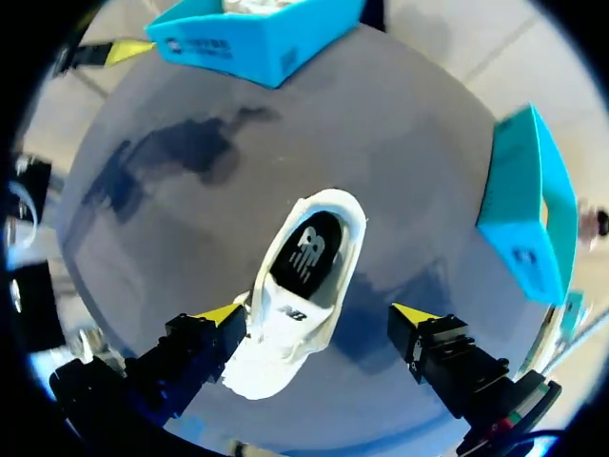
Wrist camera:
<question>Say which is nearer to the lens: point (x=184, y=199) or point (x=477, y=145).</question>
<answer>Point (x=184, y=199)</answer>
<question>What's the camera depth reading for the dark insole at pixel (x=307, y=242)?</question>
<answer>21 cm</answer>
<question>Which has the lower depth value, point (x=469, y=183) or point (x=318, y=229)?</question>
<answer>Point (x=318, y=229)</answer>
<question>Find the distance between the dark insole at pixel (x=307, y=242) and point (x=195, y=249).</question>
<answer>16 cm</answer>
